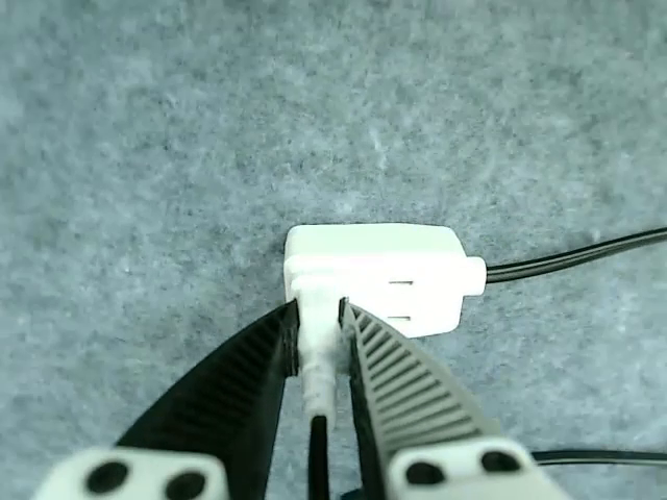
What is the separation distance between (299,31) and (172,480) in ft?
0.318

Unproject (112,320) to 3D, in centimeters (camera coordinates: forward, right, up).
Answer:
(14.9, -7.0, -2.2)

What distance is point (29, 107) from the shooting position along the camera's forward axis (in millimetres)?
120

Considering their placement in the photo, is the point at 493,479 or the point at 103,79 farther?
the point at 103,79

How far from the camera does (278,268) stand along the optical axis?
0.139 m

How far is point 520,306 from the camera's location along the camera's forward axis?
0.144 metres

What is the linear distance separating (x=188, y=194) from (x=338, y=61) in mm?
53

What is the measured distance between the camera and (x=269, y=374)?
10.3 centimetres

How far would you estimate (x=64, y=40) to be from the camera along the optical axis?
0.113m

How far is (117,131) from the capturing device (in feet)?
0.403

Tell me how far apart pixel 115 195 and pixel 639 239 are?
14.6 centimetres

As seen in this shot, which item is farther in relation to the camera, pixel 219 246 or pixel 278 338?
pixel 219 246

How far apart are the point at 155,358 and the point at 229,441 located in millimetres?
83

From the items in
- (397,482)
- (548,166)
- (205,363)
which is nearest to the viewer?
(397,482)

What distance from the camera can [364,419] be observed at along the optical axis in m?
0.090

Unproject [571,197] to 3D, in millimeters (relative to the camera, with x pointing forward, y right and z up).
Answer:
(129, 65, 15)

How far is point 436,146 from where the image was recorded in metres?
0.123

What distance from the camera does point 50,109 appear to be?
0.121m

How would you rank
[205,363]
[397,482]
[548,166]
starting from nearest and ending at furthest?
[397,482] < [205,363] < [548,166]

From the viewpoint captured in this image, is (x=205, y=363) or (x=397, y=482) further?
(x=205, y=363)

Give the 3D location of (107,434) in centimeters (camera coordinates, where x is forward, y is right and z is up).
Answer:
(17.1, -8.2, -6.7)

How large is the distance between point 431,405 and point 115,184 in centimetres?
10.0

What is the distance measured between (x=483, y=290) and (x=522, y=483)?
0.222 feet
